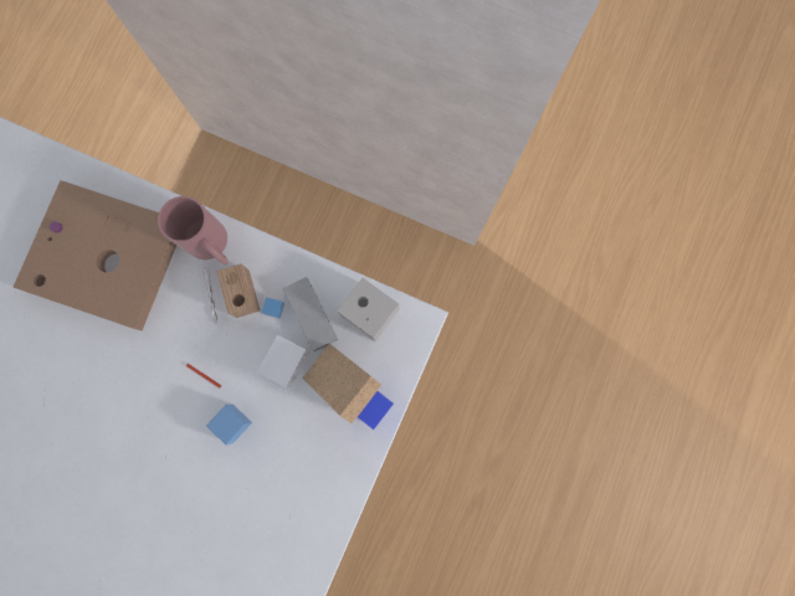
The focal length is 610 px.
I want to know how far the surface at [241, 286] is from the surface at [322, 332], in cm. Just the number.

13.4

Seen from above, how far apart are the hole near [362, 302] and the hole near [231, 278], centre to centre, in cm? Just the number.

19.4

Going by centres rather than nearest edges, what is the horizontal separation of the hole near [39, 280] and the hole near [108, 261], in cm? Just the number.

10.4

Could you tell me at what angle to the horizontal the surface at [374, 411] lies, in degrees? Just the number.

0

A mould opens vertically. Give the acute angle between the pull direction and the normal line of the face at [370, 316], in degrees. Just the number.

1

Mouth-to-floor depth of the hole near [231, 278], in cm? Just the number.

0.6

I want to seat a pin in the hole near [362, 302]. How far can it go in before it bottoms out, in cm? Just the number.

2.0

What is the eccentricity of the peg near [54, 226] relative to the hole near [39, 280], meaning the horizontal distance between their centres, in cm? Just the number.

8.3

